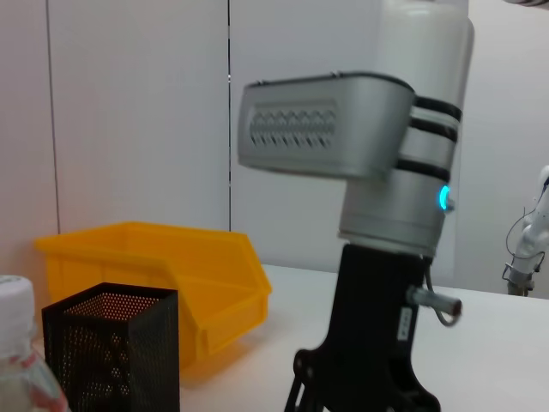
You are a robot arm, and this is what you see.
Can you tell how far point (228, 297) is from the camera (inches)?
23.5

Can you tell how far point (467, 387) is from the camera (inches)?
19.1

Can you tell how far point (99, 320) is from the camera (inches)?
14.0

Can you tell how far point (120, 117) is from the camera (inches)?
27.4

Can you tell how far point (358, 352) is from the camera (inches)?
11.3

